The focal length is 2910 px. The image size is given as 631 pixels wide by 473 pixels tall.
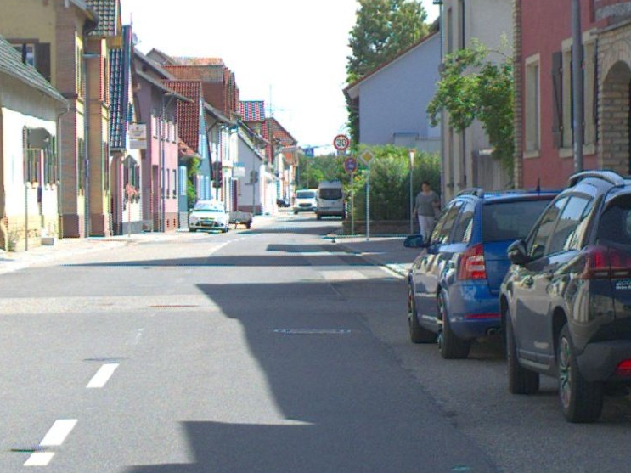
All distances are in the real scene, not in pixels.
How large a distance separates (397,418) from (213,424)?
142 centimetres

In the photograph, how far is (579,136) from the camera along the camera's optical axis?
43599 millimetres

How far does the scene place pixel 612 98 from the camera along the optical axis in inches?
1582

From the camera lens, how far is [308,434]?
57.6 feet

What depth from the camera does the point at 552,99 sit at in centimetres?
4667

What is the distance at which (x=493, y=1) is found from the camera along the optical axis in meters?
58.9

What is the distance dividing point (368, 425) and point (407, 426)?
24 cm

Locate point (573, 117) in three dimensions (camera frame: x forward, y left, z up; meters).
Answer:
(44.19, -3.90, 1.78)

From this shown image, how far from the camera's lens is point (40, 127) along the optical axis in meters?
77.4

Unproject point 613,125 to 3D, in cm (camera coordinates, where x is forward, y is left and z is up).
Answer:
(4023, -410, 153)

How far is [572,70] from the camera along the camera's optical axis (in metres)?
44.3

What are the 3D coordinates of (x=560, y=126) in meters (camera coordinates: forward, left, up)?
(46.51, -3.90, 1.74)

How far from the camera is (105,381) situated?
21938 mm

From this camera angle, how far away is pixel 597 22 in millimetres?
41570
